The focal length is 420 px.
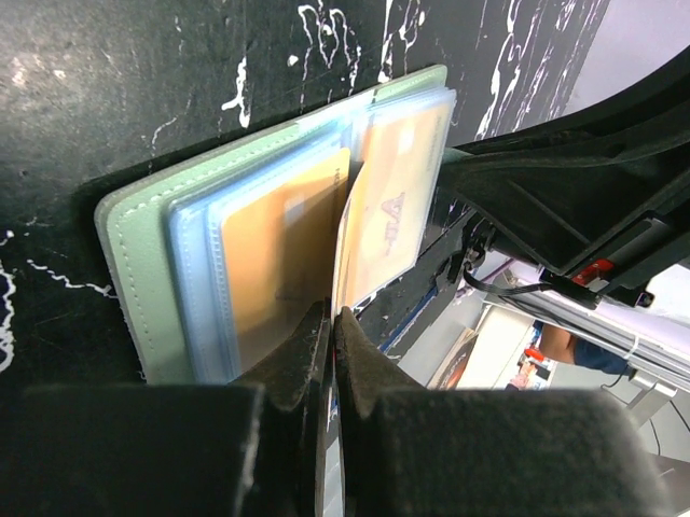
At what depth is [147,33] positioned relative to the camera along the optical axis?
76 mm

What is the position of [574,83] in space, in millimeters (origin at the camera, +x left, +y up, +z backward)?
(-309, 233, -546)

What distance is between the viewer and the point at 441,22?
0.17m

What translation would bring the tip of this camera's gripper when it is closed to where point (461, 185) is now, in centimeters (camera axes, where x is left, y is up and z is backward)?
(-6.5, 5.7, -6.5)

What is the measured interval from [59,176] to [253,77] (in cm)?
4.9

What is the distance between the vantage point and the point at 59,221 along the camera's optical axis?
77mm

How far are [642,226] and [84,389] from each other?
0.20 m

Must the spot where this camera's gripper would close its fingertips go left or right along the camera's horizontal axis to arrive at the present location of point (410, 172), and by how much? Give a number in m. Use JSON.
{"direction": "right", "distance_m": 0.032}

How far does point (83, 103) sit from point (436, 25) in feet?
0.47

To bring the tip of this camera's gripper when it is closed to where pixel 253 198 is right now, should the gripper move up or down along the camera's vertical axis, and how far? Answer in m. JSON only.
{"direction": "up", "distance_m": 0.034}

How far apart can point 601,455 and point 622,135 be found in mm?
179

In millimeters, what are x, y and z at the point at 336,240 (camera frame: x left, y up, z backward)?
(0, 7, -146)

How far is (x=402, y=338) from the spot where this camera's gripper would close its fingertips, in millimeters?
210

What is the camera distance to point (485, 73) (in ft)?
0.79

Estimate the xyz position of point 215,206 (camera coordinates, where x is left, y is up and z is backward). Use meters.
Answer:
(0.027, 0.012, -0.094)

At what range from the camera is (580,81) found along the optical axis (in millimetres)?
590

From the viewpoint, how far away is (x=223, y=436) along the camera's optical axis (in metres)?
0.03

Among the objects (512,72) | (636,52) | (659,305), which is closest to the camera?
(512,72)

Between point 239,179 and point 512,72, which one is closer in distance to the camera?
point 239,179

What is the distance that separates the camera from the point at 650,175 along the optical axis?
168 mm

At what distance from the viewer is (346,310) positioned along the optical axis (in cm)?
13.7

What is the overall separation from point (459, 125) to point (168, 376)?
0.20 meters

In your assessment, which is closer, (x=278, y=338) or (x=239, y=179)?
(x=239, y=179)

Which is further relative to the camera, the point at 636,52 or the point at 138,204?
the point at 636,52

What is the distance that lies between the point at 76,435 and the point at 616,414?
4.2 cm

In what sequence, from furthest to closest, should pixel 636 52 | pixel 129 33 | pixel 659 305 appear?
pixel 636 52, pixel 659 305, pixel 129 33

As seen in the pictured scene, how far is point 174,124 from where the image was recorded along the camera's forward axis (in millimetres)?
88
